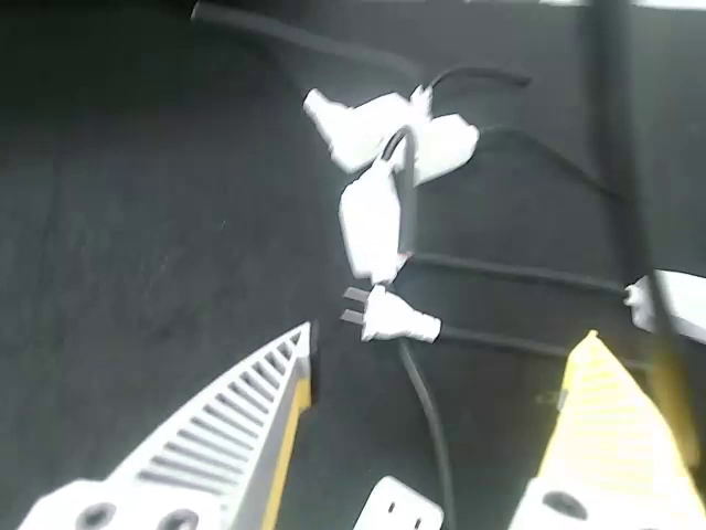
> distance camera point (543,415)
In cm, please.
25.0 cm from the camera.
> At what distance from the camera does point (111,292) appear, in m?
Approximately 0.254 m.
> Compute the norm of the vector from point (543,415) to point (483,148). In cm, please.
The distance is about 17.9 cm.
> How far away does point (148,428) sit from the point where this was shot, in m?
0.223 m or so.
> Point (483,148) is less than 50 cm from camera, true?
Yep.
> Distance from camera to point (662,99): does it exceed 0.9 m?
Nope.
